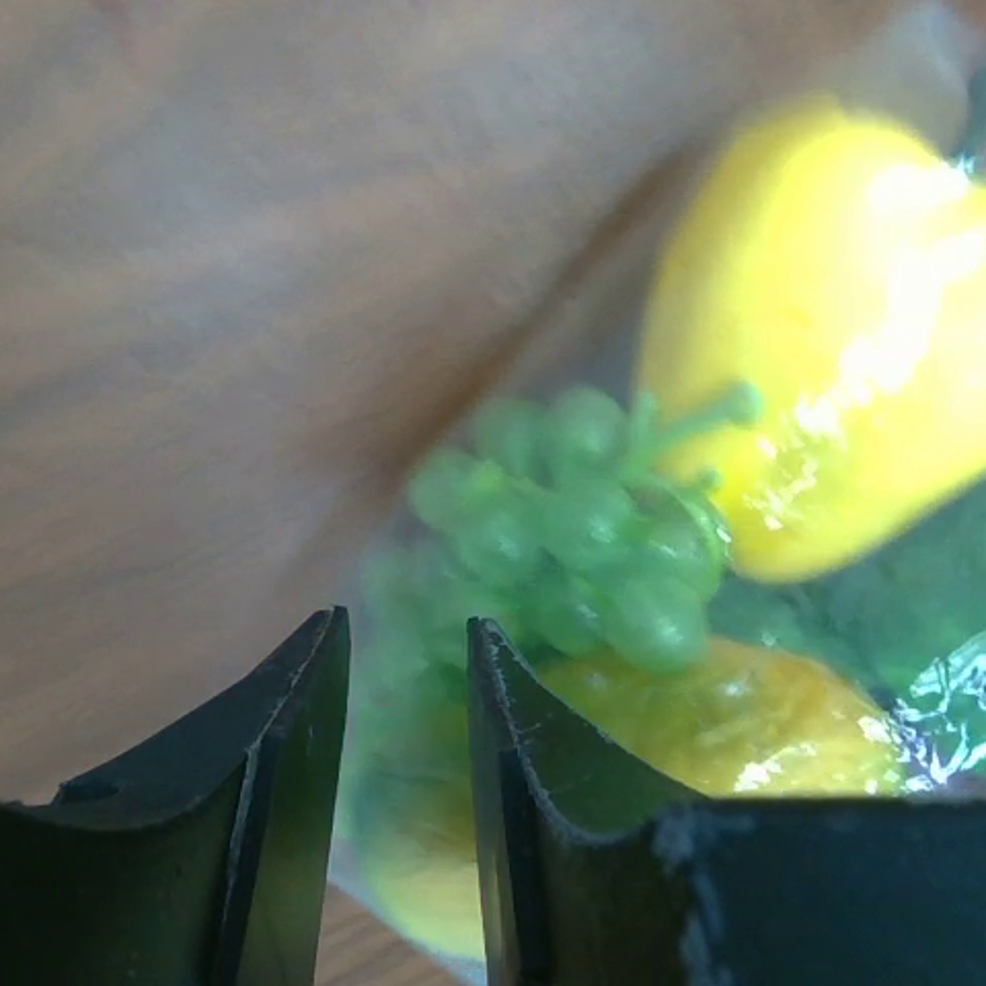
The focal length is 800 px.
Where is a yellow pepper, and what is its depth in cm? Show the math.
Pixel: (896, 296)
Edge pixels: (745, 130), (967, 486)
Apparent size = √((967 - 745)² + (486 - 130)²) = 420 px
Physical size ≈ 7.6 cm
Depth = focal length · physical size / apparent size = 800 · 7.6 / 420 = 14.5 cm
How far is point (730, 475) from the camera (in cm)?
15.0
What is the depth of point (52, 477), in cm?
21.0
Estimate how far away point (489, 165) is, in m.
0.189
